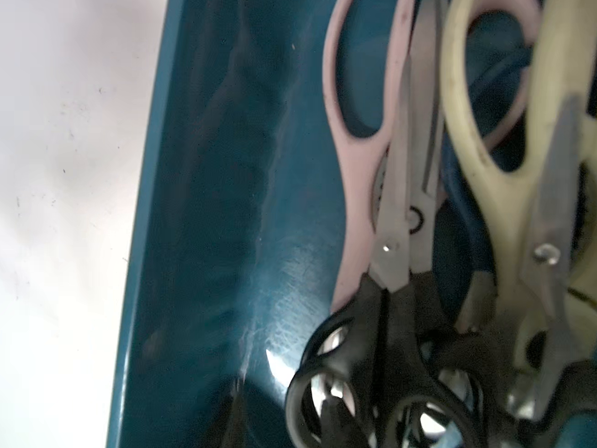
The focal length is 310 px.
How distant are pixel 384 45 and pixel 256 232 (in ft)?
0.28

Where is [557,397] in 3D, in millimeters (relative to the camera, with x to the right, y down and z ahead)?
(67, 42, 83)

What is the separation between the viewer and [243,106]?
0.11 m

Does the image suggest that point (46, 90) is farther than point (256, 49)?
Yes

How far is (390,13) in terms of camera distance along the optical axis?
0.390 feet

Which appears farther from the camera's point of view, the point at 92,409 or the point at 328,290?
the point at 92,409

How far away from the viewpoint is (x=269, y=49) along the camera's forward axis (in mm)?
119

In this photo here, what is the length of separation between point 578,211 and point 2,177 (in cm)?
30.1

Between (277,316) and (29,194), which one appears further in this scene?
(29,194)

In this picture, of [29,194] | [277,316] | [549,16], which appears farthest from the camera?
[29,194]

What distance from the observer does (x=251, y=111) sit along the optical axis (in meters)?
0.12

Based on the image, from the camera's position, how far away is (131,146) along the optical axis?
0.16 metres

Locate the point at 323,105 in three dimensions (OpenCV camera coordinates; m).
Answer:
(0.010, -0.045, 0.128)

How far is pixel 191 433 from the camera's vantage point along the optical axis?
0.12 metres

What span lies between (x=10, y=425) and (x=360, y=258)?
26.8 cm

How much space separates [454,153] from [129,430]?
13.6 centimetres

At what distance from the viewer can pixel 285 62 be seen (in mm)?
127

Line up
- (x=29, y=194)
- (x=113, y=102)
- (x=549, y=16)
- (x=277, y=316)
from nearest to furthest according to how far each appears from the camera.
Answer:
(x=549, y=16), (x=277, y=316), (x=113, y=102), (x=29, y=194)

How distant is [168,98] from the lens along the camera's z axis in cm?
8.5

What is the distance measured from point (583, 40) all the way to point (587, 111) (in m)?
0.02

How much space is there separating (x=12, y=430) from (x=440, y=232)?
298 mm

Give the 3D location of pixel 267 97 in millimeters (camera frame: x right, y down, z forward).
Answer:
(-13, -47, 125)

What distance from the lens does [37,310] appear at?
0.19 m
